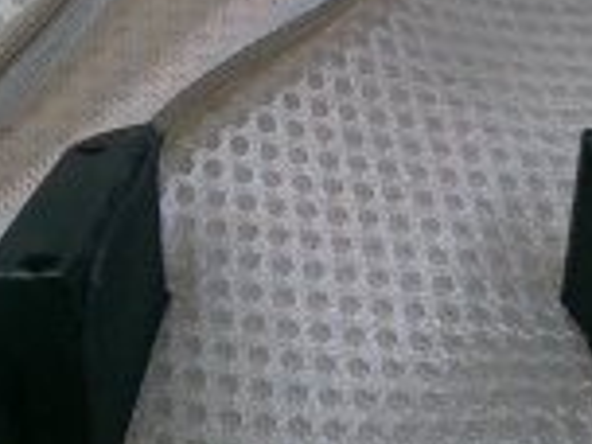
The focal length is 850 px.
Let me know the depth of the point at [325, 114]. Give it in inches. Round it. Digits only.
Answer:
5
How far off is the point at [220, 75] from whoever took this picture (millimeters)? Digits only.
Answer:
121
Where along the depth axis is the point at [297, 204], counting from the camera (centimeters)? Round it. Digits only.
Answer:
11
